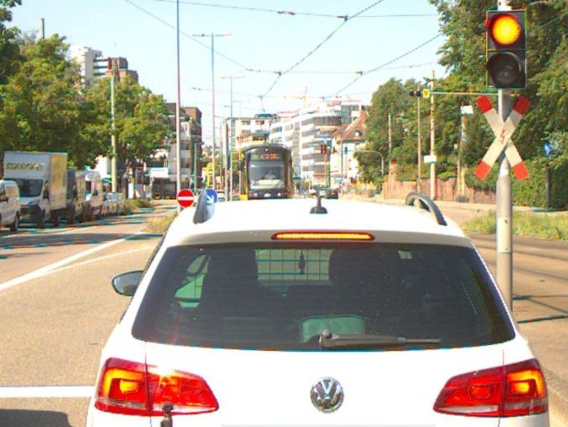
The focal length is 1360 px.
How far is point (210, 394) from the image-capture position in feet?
14.8

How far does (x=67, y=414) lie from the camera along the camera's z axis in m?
9.23

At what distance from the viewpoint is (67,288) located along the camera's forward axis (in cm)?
2034

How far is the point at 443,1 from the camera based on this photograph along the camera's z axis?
62.8 metres

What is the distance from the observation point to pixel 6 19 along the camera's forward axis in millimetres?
55500

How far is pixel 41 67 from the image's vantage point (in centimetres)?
7176

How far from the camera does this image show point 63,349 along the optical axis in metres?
12.9

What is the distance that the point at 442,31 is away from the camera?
2409 inches

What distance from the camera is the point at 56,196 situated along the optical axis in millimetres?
60558
